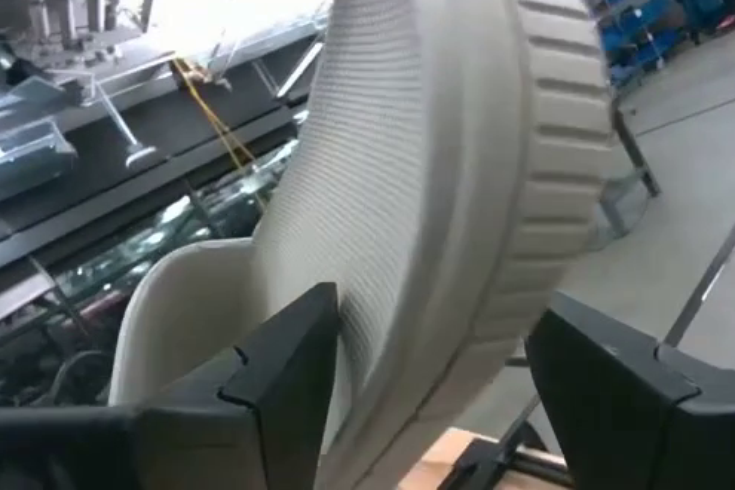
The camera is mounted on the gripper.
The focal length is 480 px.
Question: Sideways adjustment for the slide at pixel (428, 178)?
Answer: 6 millimeters to the left

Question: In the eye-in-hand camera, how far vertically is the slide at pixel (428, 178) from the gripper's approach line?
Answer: 36 millimeters up

